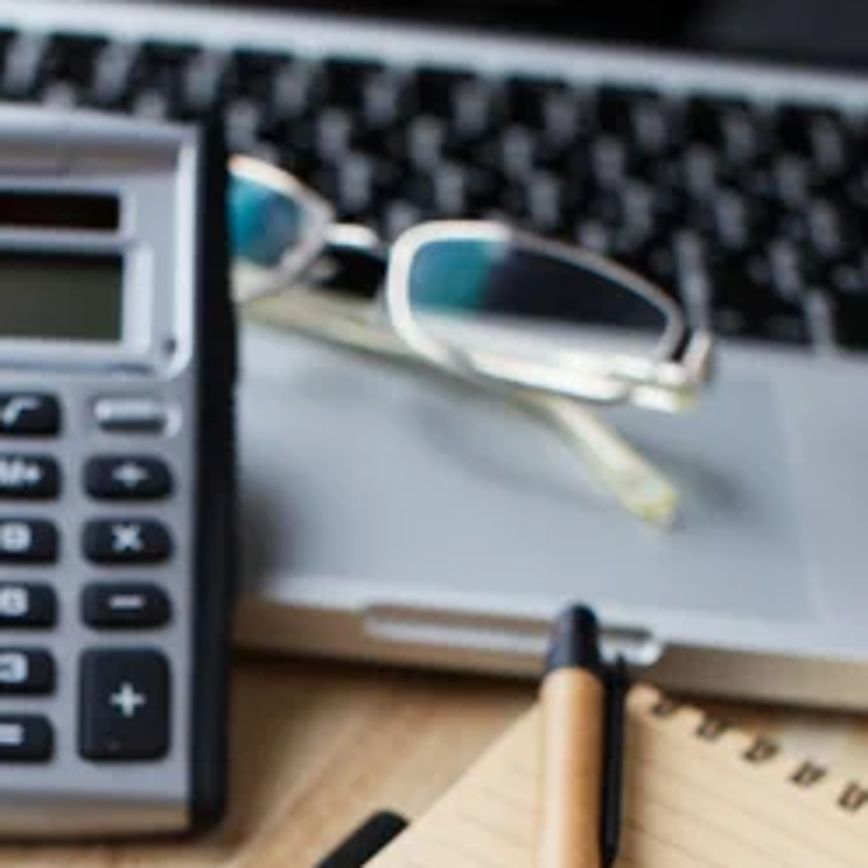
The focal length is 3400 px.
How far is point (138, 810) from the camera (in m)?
0.587
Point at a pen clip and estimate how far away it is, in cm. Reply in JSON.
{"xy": [614, 761], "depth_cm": 58.5}
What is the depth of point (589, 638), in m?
0.596
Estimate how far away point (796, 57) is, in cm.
73.7
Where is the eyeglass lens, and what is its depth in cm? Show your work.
Pixel: (526, 302)
Endpoints: (407, 278), (666, 327)
Apparent size = √((666 − 407)² + (327 − 278)²) = 264 px
True size ≈ 5.1 cm
Depth = focal length × true size ÷ apparent size = 3400 × 5.1 ÷ 264 = 65.7 cm
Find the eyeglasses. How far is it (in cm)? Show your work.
Pixel: (477, 316)
Endpoints: (232, 218), (694, 400)
Apparent size = √((694 − 232)² + (400 − 218)²) = 497 px
True size ≈ 9.7 cm
Depth = focal length × true size ÷ apparent size = 3400 × 9.7 ÷ 497 = 66.4 cm
